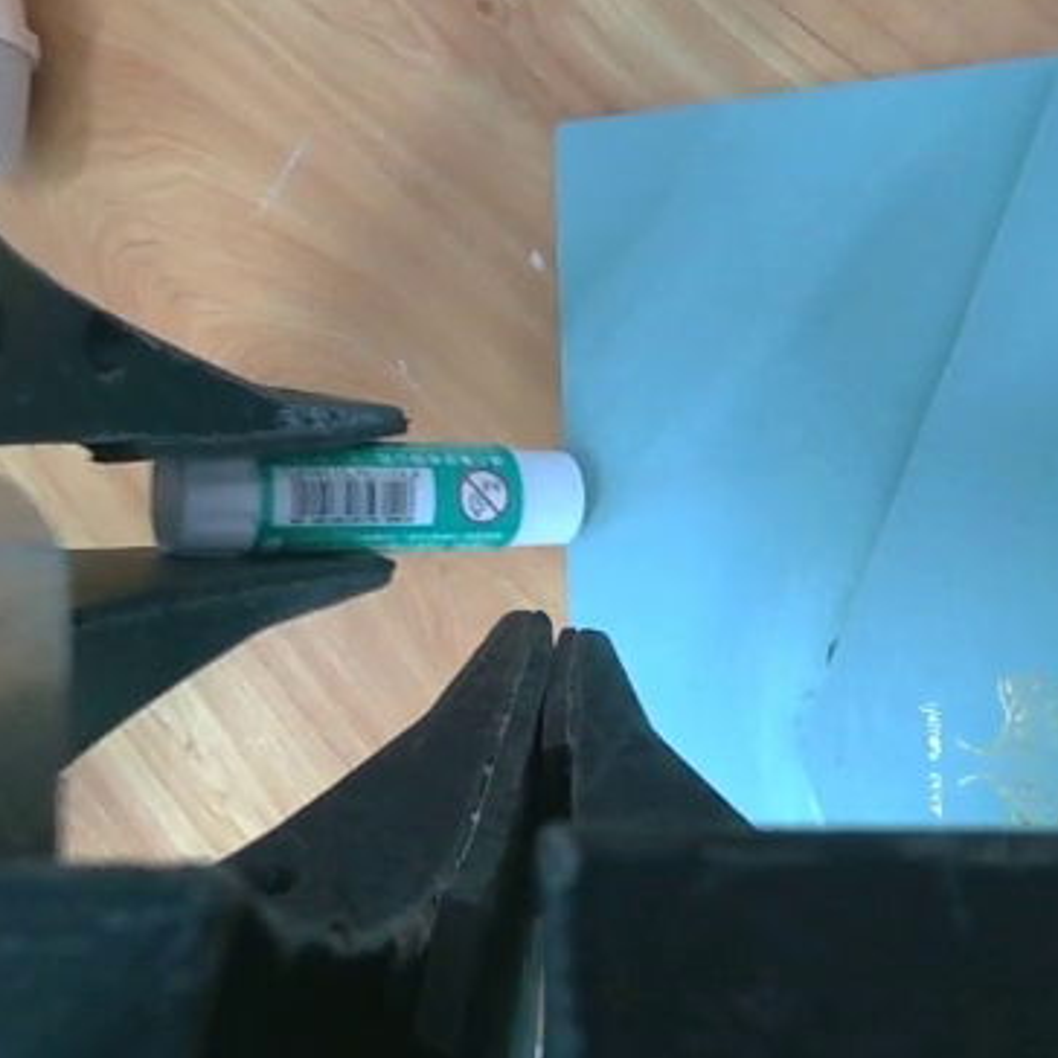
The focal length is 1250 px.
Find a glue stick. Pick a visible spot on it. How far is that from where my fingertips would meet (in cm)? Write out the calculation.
Where the fingertips would meet: at (553, 644), depth ≈ 14.9 cm
Glue stick: at (373, 498), depth ≈ 20.5 cm
Ahead = object depth - fingertip depth = 20.5 - 14.9 = 5.6 cm
Right of the fingertips ≈ -3.2 cm
Down from the fingertips ≈ -1.7 cm
Distance = sqrt(ahead^2 + right^2 + down^2) = sqrt(5.6^2 + (-3.2)^2 + (-1.7)^2) = 6.7 cm
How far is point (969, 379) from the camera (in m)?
0.199
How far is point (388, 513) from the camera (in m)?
0.207
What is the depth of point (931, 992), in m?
0.032
